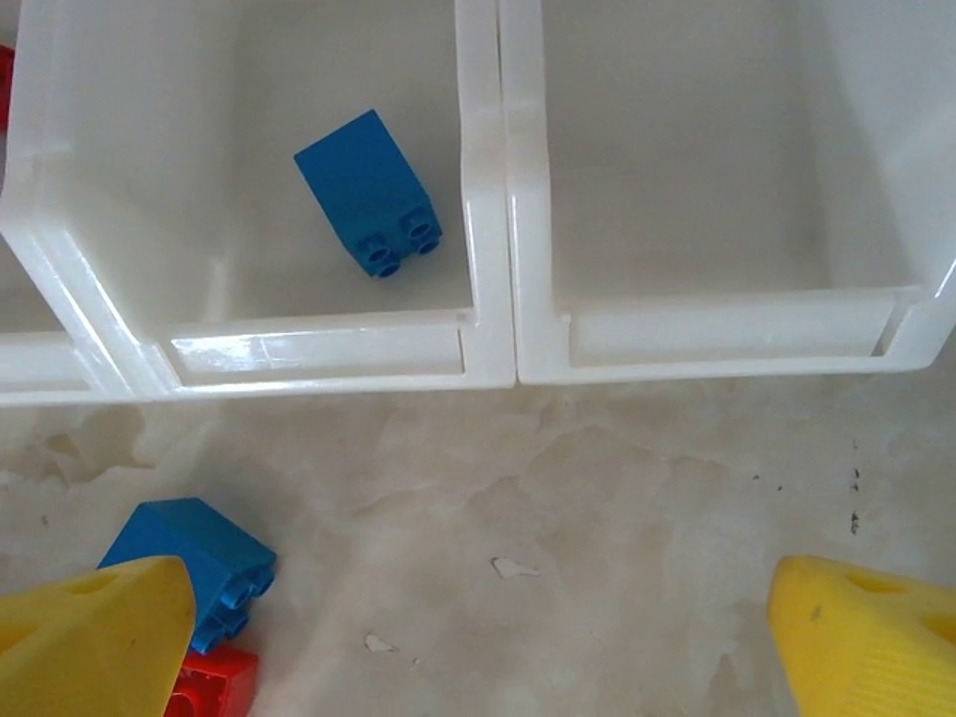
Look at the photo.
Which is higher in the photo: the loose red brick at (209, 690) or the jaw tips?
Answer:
the jaw tips
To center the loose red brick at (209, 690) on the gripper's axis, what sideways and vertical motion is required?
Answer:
84 millimeters to the left and 99 millimeters down
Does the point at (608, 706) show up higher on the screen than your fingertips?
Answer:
no
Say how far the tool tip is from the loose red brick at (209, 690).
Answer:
139 millimeters
